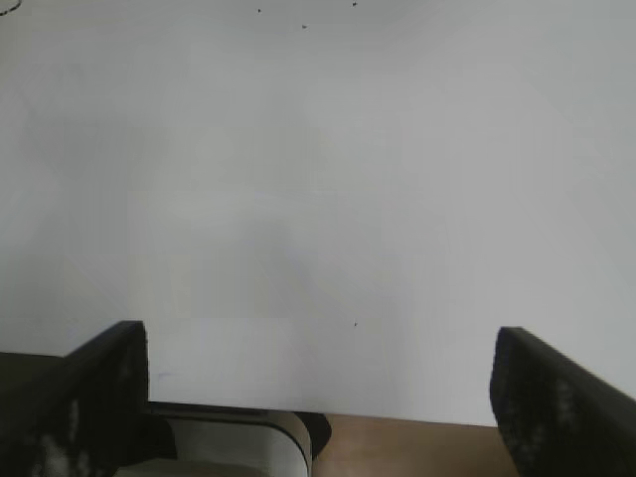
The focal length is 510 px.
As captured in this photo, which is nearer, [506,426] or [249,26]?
[506,426]

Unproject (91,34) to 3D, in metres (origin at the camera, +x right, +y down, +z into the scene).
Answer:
(-0.156, -0.131, 0.350)

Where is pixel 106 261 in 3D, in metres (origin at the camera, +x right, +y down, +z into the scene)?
(-0.136, 0.022, 0.325)

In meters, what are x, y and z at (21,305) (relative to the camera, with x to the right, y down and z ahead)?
(-0.187, 0.049, 0.322)

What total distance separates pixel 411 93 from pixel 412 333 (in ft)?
0.506

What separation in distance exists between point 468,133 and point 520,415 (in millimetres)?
249

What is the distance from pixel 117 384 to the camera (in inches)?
4.10

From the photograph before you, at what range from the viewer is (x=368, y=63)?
340mm

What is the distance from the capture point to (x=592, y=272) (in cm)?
31.3

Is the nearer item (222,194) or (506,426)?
(506,426)

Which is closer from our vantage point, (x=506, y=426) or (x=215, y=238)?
(x=506, y=426)

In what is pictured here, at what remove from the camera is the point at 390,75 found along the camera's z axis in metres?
0.338

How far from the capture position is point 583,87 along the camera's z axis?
0.332m

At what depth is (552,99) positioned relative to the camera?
331 mm

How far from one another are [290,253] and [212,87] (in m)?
0.124

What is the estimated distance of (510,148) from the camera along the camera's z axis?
327 mm

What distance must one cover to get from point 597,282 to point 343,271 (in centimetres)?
15.4

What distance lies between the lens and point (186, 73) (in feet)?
1.126

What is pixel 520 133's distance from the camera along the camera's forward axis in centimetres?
32.9

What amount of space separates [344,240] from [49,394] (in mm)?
245

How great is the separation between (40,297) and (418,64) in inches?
11.22
